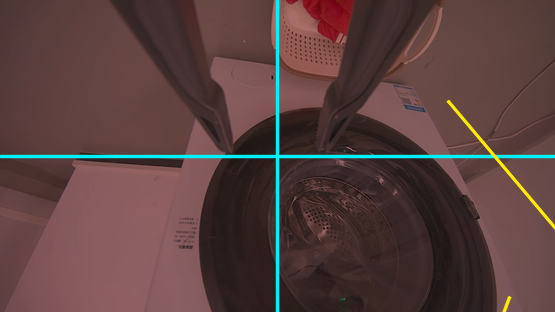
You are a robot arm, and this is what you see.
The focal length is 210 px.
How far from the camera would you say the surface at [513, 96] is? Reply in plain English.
That's 76.1 centimeters.
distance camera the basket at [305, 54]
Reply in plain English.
The basket at [305, 54] sits about 52.2 centimeters away.
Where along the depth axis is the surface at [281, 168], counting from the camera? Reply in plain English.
It's 38.8 centimeters away.
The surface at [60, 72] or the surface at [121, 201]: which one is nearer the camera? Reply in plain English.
It looks like the surface at [60, 72] is nearer.
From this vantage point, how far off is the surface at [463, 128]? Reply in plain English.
Somewhere near 91.3 centimeters.
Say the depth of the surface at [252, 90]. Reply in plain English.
Around 52.4 centimeters.
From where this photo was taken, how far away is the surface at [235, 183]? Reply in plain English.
Close to 33.0 centimeters.
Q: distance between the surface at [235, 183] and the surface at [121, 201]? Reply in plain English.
approx 83.2 centimeters
